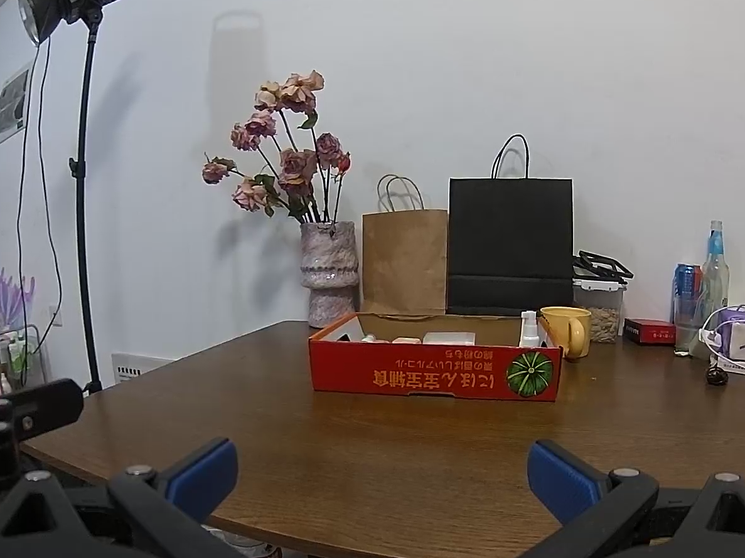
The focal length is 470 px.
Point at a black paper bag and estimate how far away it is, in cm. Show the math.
Position in the image: (510, 244)
Edge pixels: (447, 246), (573, 246)
Span in the image = 573 − 447 = 126 px
Actual span ≈ 25.6 cm
Depth = focal length × actual span ÷ span in the image = 470 × 25.6 ÷ 126 = 95.5 cm
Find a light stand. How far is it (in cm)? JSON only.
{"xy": [81, 195], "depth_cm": 96.2}
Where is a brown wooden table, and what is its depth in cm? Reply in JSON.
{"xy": [446, 445], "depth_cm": 46.5}
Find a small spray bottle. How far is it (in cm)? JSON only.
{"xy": [529, 329], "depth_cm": 65.2}
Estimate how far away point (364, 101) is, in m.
1.041
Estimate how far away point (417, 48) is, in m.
0.973
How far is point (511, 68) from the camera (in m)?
0.918
